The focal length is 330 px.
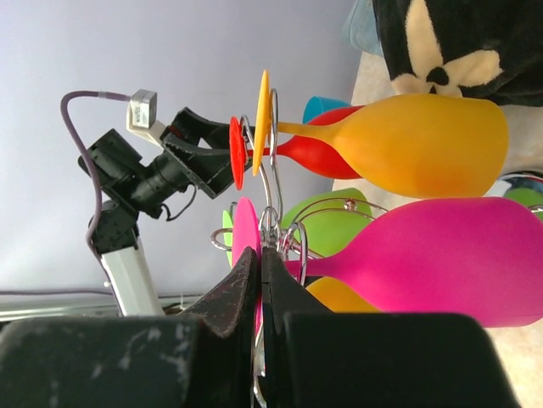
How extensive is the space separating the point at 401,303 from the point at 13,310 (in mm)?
970

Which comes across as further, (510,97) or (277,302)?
(510,97)

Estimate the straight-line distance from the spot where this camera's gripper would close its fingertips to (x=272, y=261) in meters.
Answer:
0.030

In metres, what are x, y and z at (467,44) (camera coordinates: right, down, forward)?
(0.179, -0.148, 0.300)

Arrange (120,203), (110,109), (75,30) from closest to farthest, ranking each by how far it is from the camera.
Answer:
(120,203) < (75,30) < (110,109)

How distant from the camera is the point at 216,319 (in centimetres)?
7.2

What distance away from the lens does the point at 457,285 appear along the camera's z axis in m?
0.150

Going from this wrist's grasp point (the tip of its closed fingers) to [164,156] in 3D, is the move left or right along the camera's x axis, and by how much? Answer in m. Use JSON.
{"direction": "left", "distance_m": 0.147}

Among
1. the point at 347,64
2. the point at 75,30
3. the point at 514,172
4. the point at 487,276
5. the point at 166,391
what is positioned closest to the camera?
the point at 166,391

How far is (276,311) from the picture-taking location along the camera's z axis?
3.06 inches

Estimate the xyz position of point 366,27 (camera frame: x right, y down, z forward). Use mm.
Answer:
(177, -333, 614)

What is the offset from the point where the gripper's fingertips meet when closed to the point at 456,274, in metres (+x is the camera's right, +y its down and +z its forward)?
(0.088, 0.010, 0.001)

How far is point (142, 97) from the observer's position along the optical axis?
422 millimetres

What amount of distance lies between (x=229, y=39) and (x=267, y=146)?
563 millimetres

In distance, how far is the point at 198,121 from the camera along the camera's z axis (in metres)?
0.503

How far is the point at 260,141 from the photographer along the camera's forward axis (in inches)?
8.35

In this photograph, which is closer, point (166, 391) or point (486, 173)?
point (166, 391)

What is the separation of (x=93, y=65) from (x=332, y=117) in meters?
0.546

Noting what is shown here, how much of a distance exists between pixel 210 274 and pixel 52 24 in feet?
2.194

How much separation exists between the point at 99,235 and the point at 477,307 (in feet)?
1.549

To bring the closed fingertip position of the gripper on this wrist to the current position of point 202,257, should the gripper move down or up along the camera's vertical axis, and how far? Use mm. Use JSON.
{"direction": "down", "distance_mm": 117}

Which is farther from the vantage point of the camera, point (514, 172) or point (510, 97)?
point (514, 172)

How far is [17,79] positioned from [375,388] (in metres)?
0.817

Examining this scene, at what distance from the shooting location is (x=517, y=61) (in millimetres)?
270

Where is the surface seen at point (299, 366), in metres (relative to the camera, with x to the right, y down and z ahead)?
(0.003, 0.016, 0.032)

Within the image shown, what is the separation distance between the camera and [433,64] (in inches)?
13.22

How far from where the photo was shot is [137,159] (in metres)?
0.478
